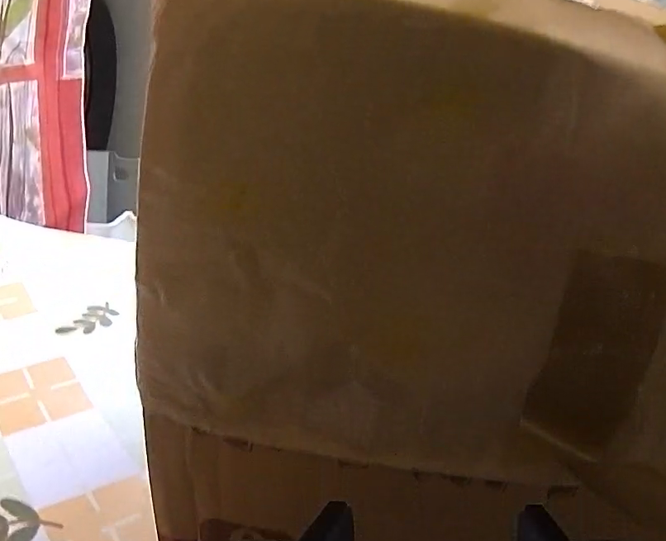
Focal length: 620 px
### Depth to point x=508, y=452, please. In cm, please. A rough figure will do.
The depth is 16 centimetres.

### Point x=373, y=409 — depth (cm)? A rough figure will do.
Its depth is about 16 centimetres.

### What distance is point x=140, y=345 from the camera at (cm)? A rough figure will do.
About 16 centimetres from the camera.

### From the camera, how far is point x=539, y=323 (cm)? A rough figure will do.
Estimated at 14 centimetres.

